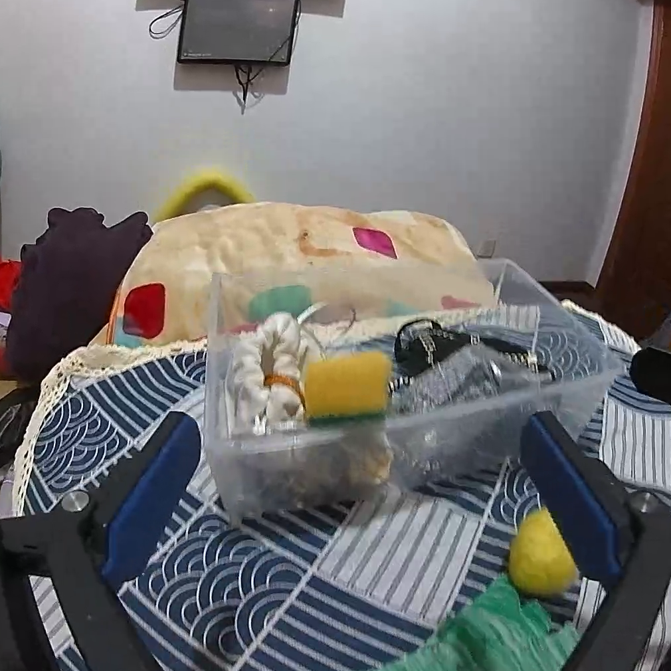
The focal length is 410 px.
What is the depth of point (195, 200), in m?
1.405
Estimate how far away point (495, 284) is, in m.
0.367
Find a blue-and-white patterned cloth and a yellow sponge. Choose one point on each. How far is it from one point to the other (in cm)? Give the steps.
Blue-and-white patterned cloth: pixel (252, 612), depth ≈ 15.8 cm
Yellow sponge: pixel (344, 387), depth ≈ 17.7 cm
Difference in the image plane ≈ 12.8 cm
Depth difference = 17.7 − 15.8 = 1.9 cm
Straight-line distance = √(difference in the image plane² + depth difference²) = √(12.8² + 1.9²) = 12.9 cm
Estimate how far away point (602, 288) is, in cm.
219.3
